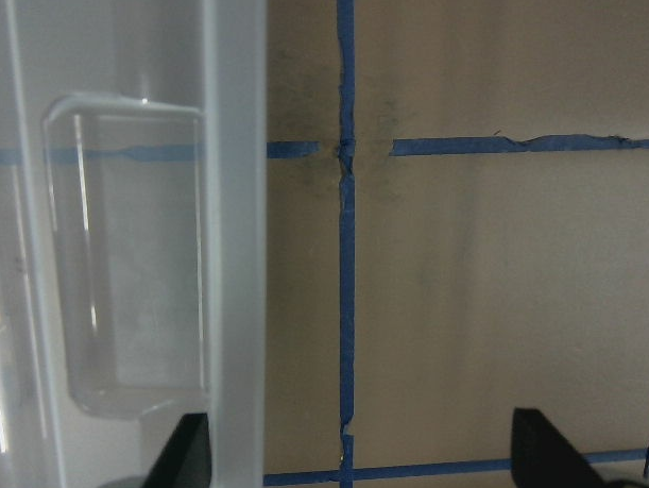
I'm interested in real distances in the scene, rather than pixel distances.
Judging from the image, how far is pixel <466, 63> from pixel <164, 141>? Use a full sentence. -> The distance of pixel <466, 63> from pixel <164, 141> is about 0.191 metres.
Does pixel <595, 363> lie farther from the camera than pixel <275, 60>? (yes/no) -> Yes.
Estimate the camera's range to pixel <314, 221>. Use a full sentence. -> Pixel <314, 221> appears at a camera distance of 0.318 metres.
